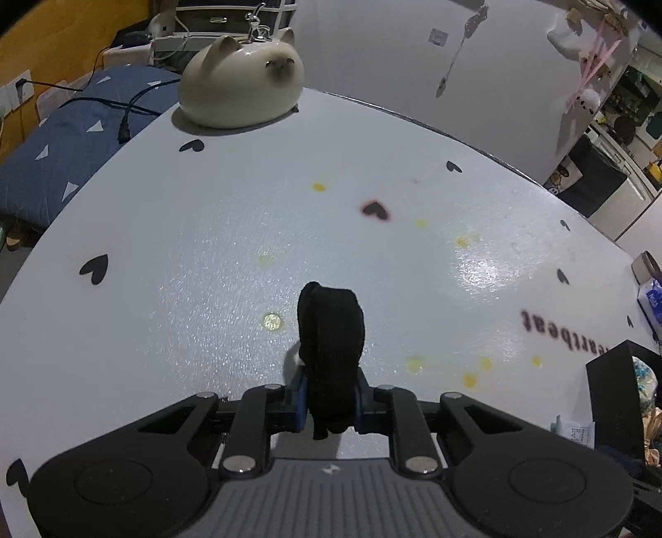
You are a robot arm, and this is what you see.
(1) Give me the range from the camera to pixel (89, 172). Give it in mm. Roughly is fine.
Solution: 406 mm
(2) Give me the range from the camera to pixel (359, 135). Give it in mm. Roughly is fine.
Solution: 388 mm
(3) Give me the range from the camera to pixel (189, 468). Give it in mm. Roughly is fine.
Solution: 55 mm
